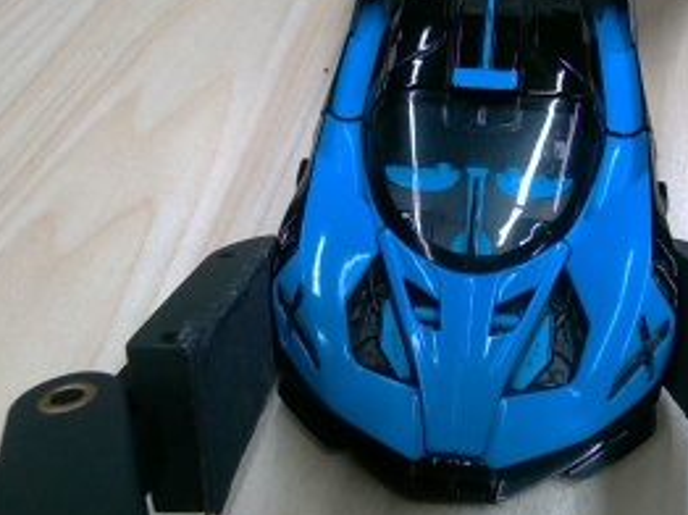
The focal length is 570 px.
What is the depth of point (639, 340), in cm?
7.7
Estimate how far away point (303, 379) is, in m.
0.081
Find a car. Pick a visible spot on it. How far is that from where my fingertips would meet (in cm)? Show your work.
Where the fingertips would meet: at (466, 269), depth: about 11.2 cm
Car: at (473, 269), depth: about 8.2 cm
Ahead = object depth - fingertip depth = 8.2 - 11.2 = -3.0 cm
Right of the fingertips: about -0.2 cm
Down from the fingertips: about -0.2 cm
Straight-line distance = sqrt(ahead^2 + right^2 + down^2) = sqrt((-3.0)^2 + (-0.2)^2 + (-0.2)^2) = 3.0 cm
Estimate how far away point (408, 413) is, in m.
0.076
